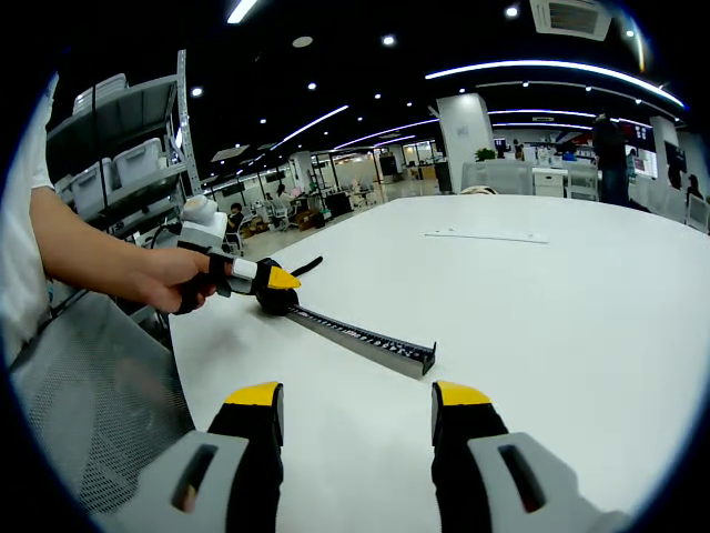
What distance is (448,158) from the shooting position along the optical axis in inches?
179.21

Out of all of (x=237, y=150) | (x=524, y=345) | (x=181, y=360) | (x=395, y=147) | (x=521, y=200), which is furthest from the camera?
(x=395, y=147)

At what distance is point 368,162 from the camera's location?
5.281m

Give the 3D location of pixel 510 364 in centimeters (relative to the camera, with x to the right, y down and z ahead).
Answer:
(14.0, 8.3, 17.2)

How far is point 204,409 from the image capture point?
0.190 m

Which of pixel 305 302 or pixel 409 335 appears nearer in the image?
pixel 409 335

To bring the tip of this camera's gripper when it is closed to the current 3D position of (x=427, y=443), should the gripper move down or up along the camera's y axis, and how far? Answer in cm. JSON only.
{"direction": "down", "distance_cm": 6.1}

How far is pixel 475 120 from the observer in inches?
151.70

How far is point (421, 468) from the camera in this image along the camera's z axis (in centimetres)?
11.6

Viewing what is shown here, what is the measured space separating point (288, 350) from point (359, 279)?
0.187m

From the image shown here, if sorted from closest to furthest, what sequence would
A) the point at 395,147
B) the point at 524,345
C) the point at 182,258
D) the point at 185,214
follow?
the point at 524,345, the point at 182,258, the point at 185,214, the point at 395,147

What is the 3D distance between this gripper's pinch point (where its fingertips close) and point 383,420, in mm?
68

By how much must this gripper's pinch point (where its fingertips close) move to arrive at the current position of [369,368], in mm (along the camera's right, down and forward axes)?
(7, 31, 94)

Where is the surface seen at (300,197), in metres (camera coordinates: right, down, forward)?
(-1.361, -1.798, 5.140)

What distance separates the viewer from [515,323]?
21.5cm

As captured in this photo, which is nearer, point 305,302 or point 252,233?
point 305,302

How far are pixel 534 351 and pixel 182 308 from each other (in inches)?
16.20

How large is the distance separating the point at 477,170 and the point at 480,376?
4.166 ft

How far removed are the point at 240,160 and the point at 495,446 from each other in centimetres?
656.9

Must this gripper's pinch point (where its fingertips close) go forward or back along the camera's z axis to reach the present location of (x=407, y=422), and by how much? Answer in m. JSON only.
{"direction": "forward", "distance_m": 0.029}

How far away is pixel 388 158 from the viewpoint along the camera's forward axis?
519.2cm

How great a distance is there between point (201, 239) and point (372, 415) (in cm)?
28.9

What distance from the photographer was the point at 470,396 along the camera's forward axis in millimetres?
82

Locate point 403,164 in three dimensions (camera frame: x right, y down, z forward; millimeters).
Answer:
(1132, -2778, 5428)

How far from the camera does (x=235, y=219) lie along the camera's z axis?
4243mm

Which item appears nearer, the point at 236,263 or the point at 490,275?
the point at 236,263

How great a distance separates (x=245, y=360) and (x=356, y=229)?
0.572 m
